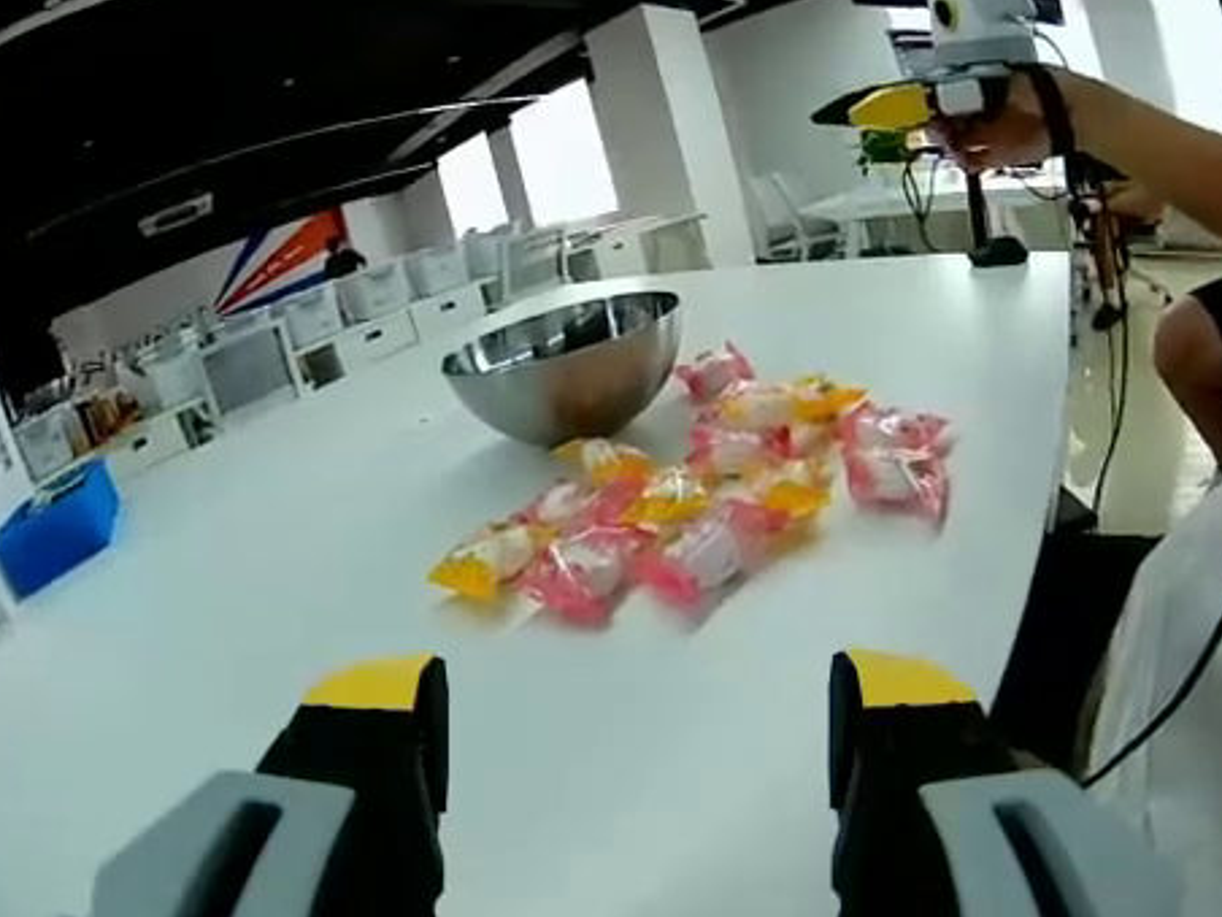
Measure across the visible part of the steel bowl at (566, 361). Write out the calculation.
Real size ≈ 15.8 cm
Edge pixels: (463, 400), (676, 347)
Size in the image = √((676 − 463)² + (400 − 347)²) = 219 px
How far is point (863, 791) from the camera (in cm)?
6.1
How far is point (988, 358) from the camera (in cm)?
40.3
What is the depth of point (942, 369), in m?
0.41
